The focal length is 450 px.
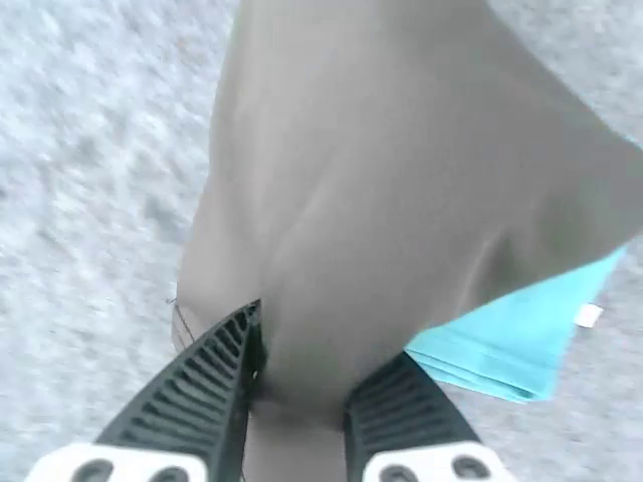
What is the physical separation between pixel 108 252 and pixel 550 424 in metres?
0.300

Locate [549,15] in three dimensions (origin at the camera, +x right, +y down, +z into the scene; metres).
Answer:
(0.124, -0.129, 0.260)

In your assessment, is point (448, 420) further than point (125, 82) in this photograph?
No

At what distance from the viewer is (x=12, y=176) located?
242mm

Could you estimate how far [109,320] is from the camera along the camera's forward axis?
26.0 centimetres

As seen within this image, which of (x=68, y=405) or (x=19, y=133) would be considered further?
(x=68, y=405)

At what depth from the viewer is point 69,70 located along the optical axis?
0.778 ft

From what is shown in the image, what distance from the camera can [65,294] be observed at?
255mm

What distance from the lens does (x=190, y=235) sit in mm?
256

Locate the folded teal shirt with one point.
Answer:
[502,341]

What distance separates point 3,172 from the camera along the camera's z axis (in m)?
0.241

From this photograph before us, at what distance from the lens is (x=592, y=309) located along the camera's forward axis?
0.295 m

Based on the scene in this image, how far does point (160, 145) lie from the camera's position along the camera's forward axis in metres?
0.248

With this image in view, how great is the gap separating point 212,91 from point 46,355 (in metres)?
0.177

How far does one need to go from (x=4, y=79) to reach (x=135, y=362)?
167 mm

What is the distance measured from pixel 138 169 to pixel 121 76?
0.048 metres

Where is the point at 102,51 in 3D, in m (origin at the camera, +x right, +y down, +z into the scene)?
(-0.119, -0.099, 0.237)
